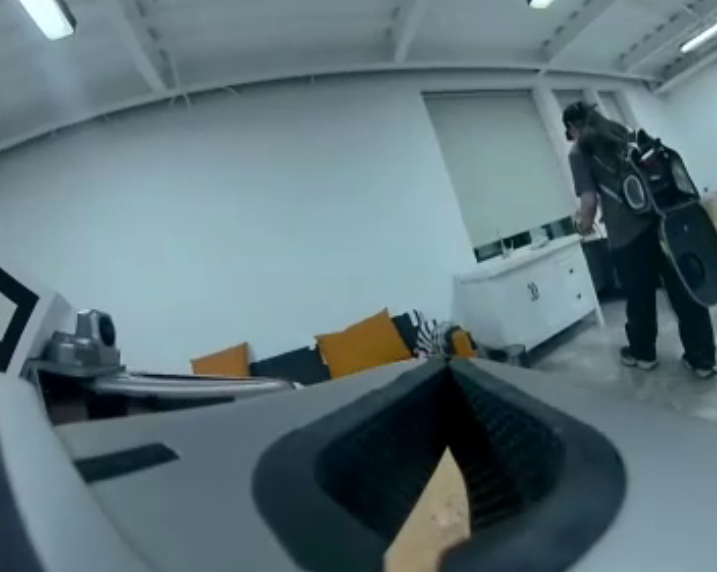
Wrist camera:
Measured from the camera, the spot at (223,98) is 2.2 metres away.
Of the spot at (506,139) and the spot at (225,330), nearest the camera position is the spot at (225,330).
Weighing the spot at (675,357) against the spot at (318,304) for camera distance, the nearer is the spot at (675,357).
